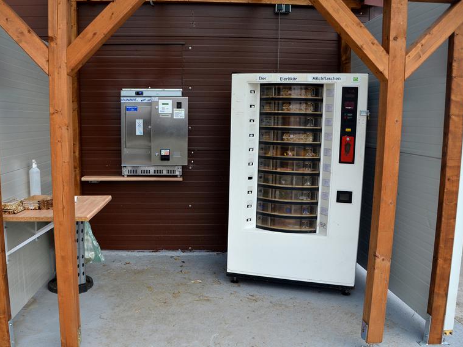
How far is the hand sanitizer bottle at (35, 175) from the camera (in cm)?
336.3
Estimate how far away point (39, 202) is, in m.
3.033
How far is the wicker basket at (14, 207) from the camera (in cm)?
288.9
